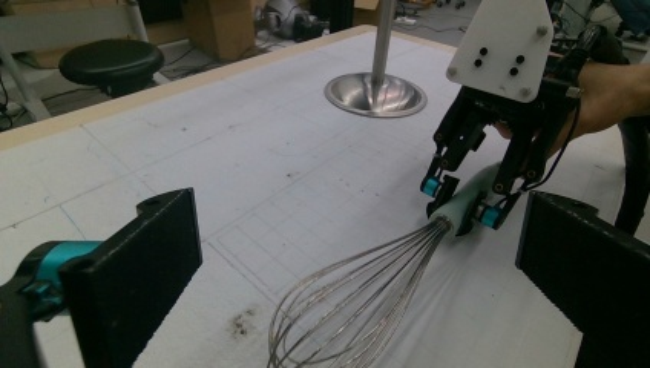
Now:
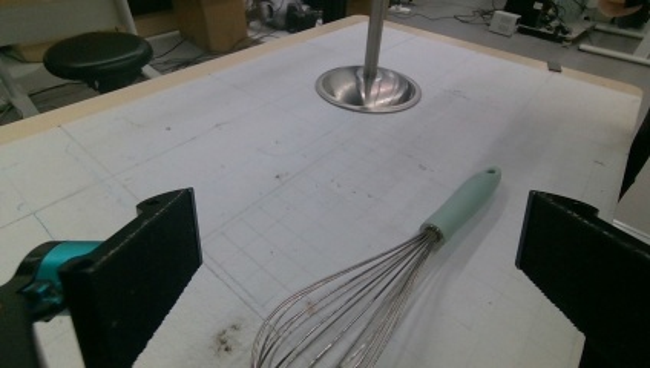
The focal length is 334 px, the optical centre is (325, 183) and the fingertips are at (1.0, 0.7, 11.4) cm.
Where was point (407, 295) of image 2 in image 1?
[415, 283]
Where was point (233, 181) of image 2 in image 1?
[247, 179]
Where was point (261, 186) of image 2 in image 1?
[273, 183]
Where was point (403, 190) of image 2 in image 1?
[410, 189]
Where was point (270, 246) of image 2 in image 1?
[282, 238]
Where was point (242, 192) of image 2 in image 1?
[256, 189]
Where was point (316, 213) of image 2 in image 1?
[326, 209]
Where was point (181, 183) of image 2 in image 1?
[197, 179]
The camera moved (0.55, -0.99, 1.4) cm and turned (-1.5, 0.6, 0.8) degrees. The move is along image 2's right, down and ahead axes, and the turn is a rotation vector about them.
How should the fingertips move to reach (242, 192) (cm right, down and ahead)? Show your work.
Match in image 1: (256, 189)
Lens distortion: small
Corrected for the turn = (256, 189) rotated by (1.5, -0.6, -0.8) degrees = (252, 181)
Shift in y = 181 - 192 = -11 px
Pixels from centre = 181 - 183 = -2 px
Depth = (focal length * move down - pixels from centre * move ahead) / shift = (334 * (-0.99) - (-2) * 1.4) / (-11) = (-330.66 - (-2.8)) / (-11) = -327.86 / (-11) = 29.8 cm
Right of the camera = (x - centre x) * depth / focal length = (242 - 325) * 29.8 / 334 = -7.4 cm
Down from the camera = (y - centre y) * depth / focal length = (192 - 183) * 29.8 / 334 = 0.8 cm
Offset = (right, down, depth) - fingertips = (-7.4, 0.8, 29.8) - (1.0, 0.7, 11.4) = (-8.4, 0.1, 18.4) cm
If I closed now, would that point be between the fingertips? no
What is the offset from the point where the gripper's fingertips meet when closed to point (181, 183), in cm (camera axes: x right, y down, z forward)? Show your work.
Match in image 1: (197, 179)
Lens distortion: small
Corrected for the turn = (197, 179) rotated by (1.5, -0.6, -0.8) degrees = (193, 172)
Shift in x = 193 - 181 = 12 px
Pixels from centre = 193 - 325 = -132 px
Depth = (focal length * move right - pixels from centre * move ahead) / shift = (334 * 0.55 - (-132) * 1.4) / 12 = (183.7 - (-184.8)) / 12 = 368.5 / 12 = 30.7 cm
Right of the camera = (x - centre x) * depth / focal length = (181 - 325) * 30.7 / 334 = -13.2 cm
Down from the camera = (y - centre y) * depth / focal length = (183 - 183) * 30.7 / 334 = 0.0 cm
Offset = (right, down, depth) - fingertips = (-13.2, 0.0, 30.7) - (1.0, 0.7, 11.4) = (-14.2, -0.7, 19.3) cm
If I closed now, would that point be between the fingertips? no
